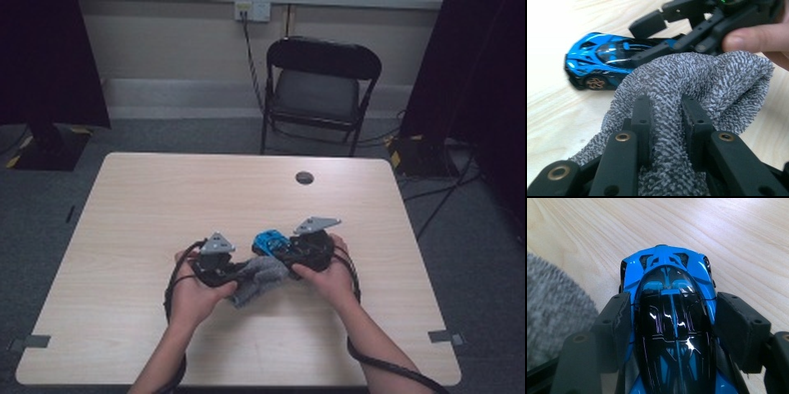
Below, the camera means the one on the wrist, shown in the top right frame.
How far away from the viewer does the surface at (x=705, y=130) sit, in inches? Maybe 3.0 in.
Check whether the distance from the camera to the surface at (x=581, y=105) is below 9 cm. No.
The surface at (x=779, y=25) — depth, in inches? Close to 5.6 in.
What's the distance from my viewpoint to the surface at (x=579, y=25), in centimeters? 23.9 cm or so.
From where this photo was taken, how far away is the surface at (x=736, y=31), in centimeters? That's 14.1 cm.
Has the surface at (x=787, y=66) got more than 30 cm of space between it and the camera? No.
